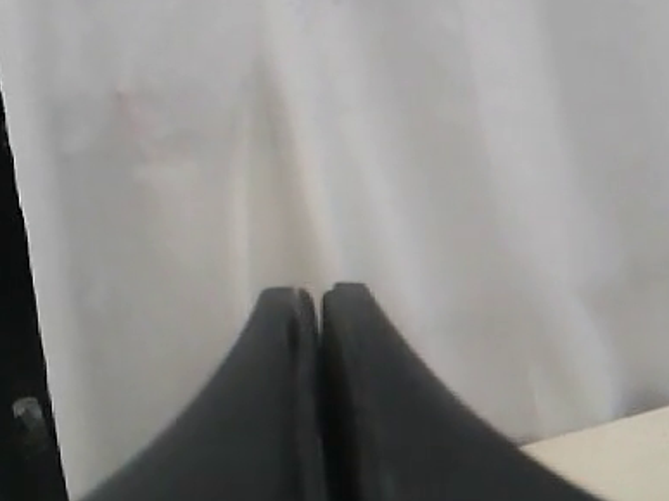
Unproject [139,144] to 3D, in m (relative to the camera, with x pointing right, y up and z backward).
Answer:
(-0.149, 0.081, -0.639)

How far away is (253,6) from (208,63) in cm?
5.6

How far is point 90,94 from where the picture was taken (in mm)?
628

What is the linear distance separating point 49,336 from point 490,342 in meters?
0.351

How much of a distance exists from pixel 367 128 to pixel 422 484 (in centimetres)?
62.3

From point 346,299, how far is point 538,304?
2.055 feet

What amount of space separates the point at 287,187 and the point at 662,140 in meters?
0.312

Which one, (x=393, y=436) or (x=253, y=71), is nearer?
(x=393, y=436)

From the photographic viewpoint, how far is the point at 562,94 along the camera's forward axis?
0.689m

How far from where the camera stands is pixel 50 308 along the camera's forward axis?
2.163 feet

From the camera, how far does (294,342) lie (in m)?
0.097

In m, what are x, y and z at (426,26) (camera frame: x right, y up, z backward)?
(0.074, 0.179, -0.670)

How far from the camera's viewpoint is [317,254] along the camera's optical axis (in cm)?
67.1

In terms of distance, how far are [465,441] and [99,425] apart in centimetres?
64.7

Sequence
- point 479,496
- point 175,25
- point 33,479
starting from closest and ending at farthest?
point 479,496, point 175,25, point 33,479

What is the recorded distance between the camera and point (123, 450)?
2.256ft

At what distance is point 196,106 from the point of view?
63.9 cm

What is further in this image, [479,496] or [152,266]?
[152,266]

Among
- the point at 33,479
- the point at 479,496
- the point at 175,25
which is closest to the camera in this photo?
the point at 479,496

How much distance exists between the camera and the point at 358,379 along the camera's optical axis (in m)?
0.089

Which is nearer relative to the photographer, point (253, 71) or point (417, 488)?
point (417, 488)

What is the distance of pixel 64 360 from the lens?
66.9 cm

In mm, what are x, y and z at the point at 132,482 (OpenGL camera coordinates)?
(-16, -18, -70)
